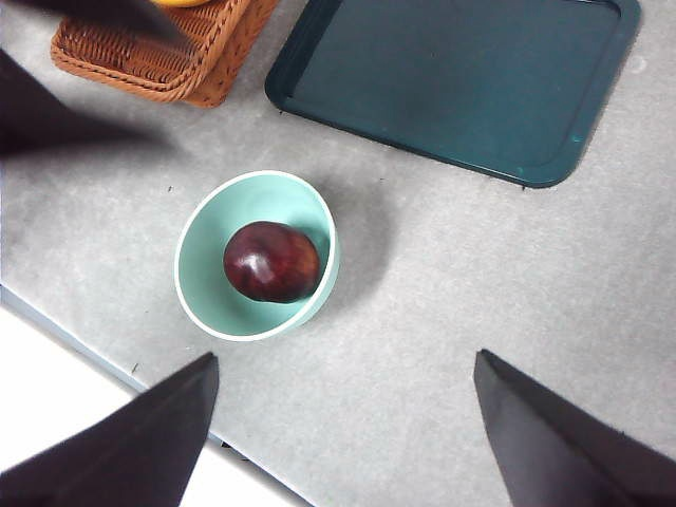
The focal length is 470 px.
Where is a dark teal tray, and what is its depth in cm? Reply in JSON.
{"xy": [454, 79], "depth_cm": 37.3}
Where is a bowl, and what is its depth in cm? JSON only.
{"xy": [206, 286], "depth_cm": 34.8}
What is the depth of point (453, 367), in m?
0.31
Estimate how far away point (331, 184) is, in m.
0.38
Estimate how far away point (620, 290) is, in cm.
29.7
